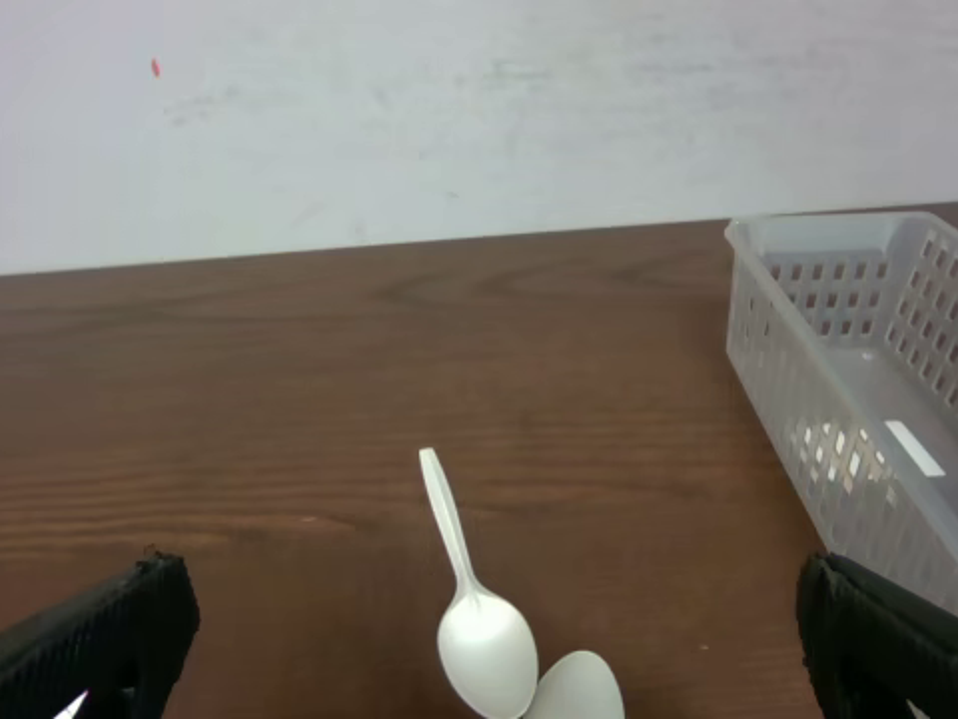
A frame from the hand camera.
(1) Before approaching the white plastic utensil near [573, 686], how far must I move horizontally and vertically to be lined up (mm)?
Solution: 33 mm to the right, then 147 mm down
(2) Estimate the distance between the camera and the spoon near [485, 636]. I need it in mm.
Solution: approx. 256 mm
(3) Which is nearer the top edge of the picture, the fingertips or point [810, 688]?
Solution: the fingertips
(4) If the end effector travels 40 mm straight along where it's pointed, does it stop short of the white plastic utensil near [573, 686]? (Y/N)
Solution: Y
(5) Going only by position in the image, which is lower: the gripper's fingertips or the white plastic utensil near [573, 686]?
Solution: the white plastic utensil near [573, 686]
